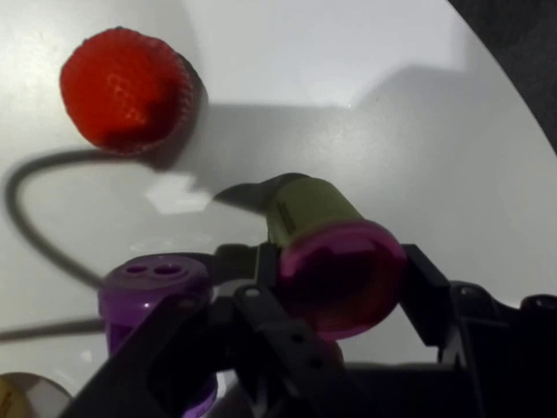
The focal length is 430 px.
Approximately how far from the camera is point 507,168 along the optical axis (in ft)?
0.690

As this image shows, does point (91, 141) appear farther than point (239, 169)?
No

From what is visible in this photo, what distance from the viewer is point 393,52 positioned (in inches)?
7.48

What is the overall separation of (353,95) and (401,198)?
0.179ft

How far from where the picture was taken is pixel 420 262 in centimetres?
15.0

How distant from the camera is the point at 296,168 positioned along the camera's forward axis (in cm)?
19.6

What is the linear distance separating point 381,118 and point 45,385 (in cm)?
19.9

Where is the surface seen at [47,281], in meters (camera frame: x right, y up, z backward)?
(-0.102, -0.032, -0.183)

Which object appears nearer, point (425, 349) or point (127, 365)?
point (127, 365)

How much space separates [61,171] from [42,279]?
4.9 cm

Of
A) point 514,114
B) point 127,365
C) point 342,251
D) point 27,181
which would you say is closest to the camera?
point 127,365

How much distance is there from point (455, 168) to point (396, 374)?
0.137 m

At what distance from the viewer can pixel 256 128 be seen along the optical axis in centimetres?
18.8

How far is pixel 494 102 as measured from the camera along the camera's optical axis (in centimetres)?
19.8

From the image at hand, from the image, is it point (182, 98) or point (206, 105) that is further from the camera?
point (206, 105)

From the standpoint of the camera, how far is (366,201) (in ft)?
0.676

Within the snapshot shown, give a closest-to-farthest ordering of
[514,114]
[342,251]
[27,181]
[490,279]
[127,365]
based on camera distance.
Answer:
[127,365] → [342,251] → [27,181] → [514,114] → [490,279]

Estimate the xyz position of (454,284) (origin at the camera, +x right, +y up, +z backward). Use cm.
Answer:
(5.4, -2.3, -13.3)

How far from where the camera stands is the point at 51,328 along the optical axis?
0.188 metres

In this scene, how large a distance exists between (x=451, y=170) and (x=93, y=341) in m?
0.186

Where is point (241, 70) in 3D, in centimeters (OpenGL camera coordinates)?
(-1.6, 5.9, -18.1)

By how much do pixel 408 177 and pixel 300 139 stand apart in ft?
0.182

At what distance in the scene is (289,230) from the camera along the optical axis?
16.0cm
